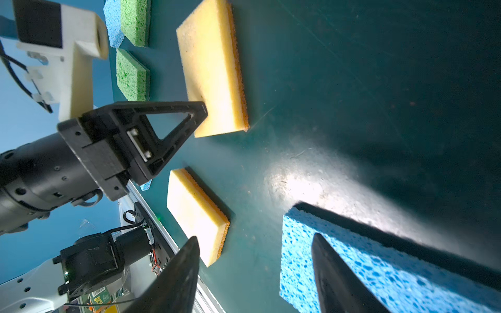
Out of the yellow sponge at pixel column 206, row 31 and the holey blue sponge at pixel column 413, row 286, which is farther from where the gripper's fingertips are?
the yellow sponge
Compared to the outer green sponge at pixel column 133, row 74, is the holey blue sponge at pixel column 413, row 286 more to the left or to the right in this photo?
right
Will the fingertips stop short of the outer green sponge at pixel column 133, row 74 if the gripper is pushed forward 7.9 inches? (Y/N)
Y
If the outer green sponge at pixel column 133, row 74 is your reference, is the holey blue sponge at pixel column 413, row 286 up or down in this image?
down
